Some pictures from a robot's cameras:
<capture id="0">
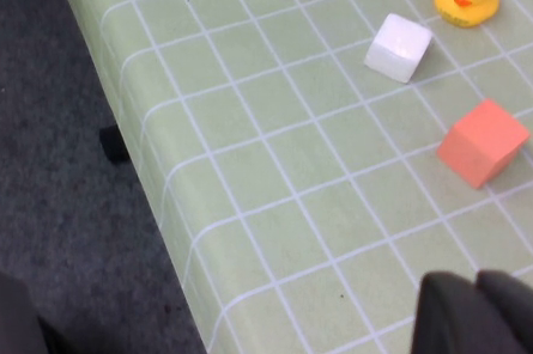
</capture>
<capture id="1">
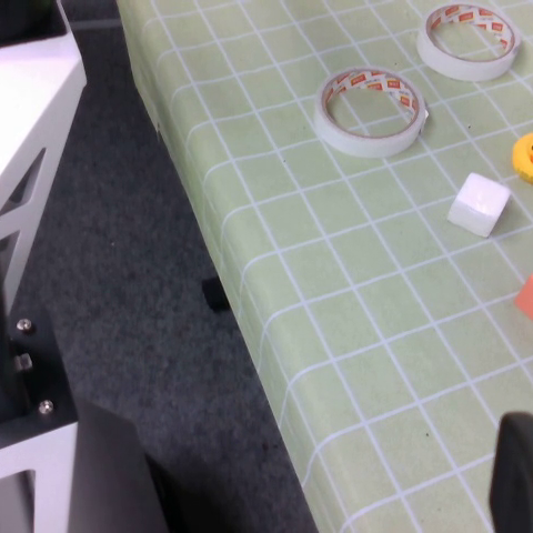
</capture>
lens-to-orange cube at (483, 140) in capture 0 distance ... 18.0 inches
